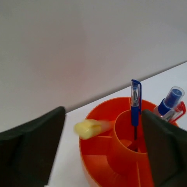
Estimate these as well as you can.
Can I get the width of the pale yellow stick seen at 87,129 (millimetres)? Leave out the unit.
22
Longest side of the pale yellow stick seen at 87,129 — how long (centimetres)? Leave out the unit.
4.5
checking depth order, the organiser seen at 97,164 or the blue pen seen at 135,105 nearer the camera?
blue pen
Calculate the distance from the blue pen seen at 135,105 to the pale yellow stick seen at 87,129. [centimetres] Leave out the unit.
6.7
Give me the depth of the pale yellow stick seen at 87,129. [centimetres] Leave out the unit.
18.5
